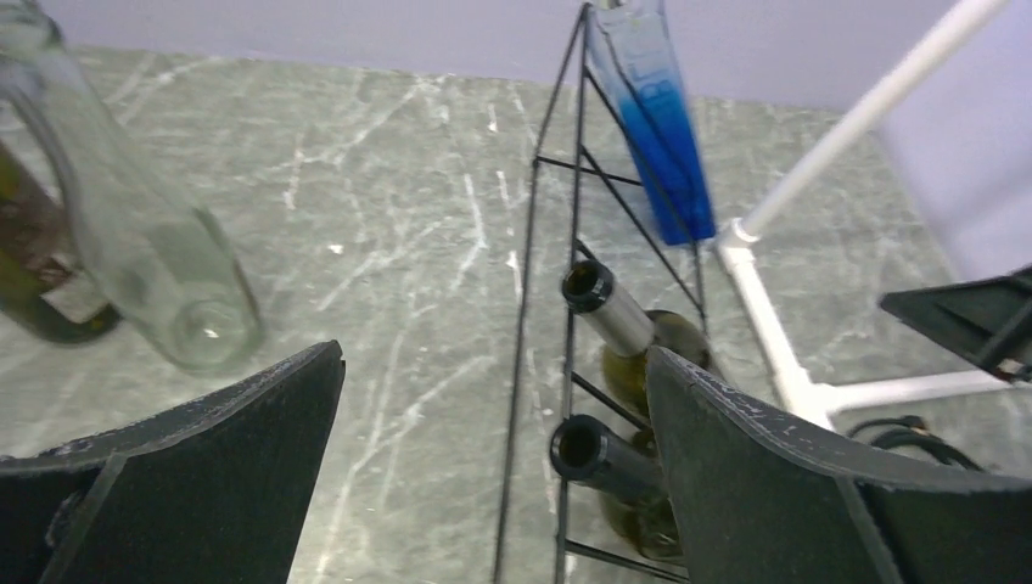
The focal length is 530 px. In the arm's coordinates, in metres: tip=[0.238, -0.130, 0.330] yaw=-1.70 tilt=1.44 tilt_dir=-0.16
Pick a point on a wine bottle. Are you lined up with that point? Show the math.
Wine bottle: at (29, 274)
Where the gripper would land if lowered vertically: (416, 521)
Gap right in the picture ≈ -0.272 m
Gap up in the picture ≈ 0.125 m
Picture right, in the arm's axes = (cos(yaw), sin(yaw)) = (cos(-1.70), sin(-1.70)) = (-0.129, -0.992)
Picture up, in the arm's axes = (-sin(yaw), cos(yaw)) = (0.992, -0.129)
Move = gap right * picture right + gap up * picture up = -0.272 * (-0.129, -0.992) + 0.125 * (0.992, -0.129) = (0.159, 0.254) m
Target = tip + move = (0.238, -0.130) + (0.159, 0.254) = (0.397, 0.124) m
Distance to move = sqrt(0.159^2 + 0.254^2) = 0.300 m
Lined up (within 0.02 m)? 0.300 >= 0.02, so no
